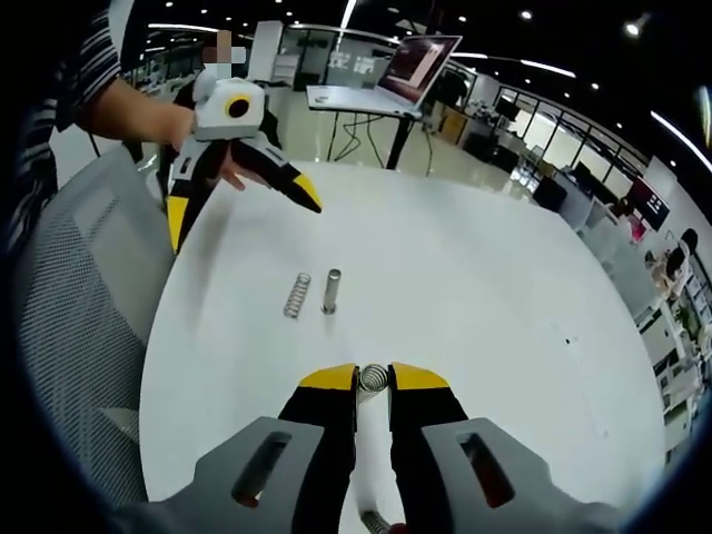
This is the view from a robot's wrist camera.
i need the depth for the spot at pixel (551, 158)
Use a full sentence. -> Looking through the camera, the spot at pixel (551, 158) is about 132.5 inches away.
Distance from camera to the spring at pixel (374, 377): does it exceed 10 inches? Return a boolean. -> False
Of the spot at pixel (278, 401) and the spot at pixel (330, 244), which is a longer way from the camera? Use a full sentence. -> Seen from the camera, of the spot at pixel (278, 401) and the spot at pixel (330, 244) the further one is the spot at pixel (330, 244).
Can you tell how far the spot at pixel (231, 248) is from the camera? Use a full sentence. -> The spot at pixel (231, 248) is at a depth of 10.8 inches.
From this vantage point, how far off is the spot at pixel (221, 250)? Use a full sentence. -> Seen from the camera, the spot at pixel (221, 250) lies at a depth of 10.5 inches.
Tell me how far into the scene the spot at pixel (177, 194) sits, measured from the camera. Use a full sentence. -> The spot at pixel (177, 194) has a depth from the camera of 5.8 inches.
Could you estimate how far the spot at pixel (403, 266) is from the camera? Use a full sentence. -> The spot at pixel (403, 266) appears at a camera distance of 12.5 inches.
